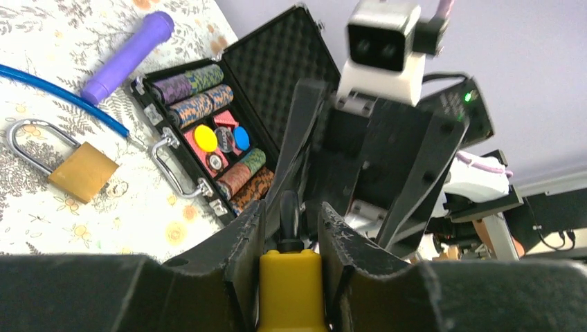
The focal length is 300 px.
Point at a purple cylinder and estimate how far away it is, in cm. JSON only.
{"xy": [154, 34], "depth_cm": 49.7}
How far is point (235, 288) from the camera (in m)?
0.07
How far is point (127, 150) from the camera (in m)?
0.43
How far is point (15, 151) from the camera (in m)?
0.32
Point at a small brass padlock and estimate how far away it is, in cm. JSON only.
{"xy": [80, 176], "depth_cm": 35.5}
